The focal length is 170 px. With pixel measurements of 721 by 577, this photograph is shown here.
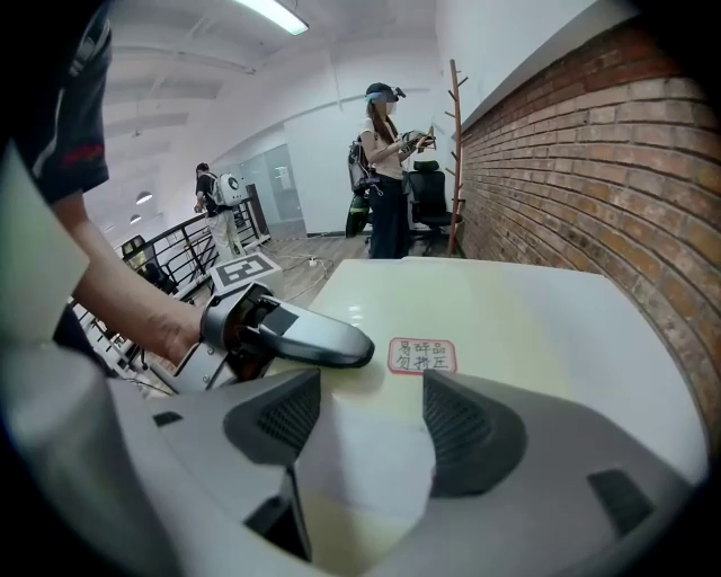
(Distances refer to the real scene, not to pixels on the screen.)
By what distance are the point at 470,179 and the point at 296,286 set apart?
7.236ft

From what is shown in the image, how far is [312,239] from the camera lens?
2976 millimetres

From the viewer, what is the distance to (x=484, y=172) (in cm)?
109.6

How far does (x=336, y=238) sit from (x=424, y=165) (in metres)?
1.804

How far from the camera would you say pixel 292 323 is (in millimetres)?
106

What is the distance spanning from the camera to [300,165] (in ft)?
7.930

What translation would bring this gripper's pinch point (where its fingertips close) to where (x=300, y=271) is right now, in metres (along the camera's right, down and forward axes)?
(-0.803, -0.247, 1.886)

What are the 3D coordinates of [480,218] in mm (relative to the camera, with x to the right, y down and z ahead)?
(1032, -621, 1296)

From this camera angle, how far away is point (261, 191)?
2970mm

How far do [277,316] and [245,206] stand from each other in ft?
13.292

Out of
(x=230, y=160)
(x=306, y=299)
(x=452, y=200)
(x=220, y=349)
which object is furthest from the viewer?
(x=230, y=160)

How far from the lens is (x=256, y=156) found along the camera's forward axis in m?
2.529

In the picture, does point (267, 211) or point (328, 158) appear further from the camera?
point (267, 211)

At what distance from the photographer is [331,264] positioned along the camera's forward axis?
2055mm

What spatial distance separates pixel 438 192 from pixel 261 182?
132.64 inches

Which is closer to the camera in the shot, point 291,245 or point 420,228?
point 420,228

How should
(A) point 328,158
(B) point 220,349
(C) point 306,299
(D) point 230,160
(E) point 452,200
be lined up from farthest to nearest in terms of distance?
(D) point 230,160 → (A) point 328,158 → (E) point 452,200 → (C) point 306,299 → (B) point 220,349

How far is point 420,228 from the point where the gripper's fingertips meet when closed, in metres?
2.768

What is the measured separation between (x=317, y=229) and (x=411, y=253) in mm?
1847

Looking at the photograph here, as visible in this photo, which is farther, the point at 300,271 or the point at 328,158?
the point at 328,158

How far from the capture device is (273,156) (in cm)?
247.5

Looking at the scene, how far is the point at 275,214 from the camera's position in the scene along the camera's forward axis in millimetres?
3205

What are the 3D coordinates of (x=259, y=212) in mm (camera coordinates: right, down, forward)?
(-2264, -1583, 3081)

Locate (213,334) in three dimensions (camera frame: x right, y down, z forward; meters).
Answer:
(-0.111, 0.034, 0.096)

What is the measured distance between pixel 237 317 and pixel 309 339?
63mm

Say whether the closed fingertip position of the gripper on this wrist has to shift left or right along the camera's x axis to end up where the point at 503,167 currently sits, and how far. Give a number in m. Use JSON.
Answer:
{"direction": "right", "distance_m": 0.909}
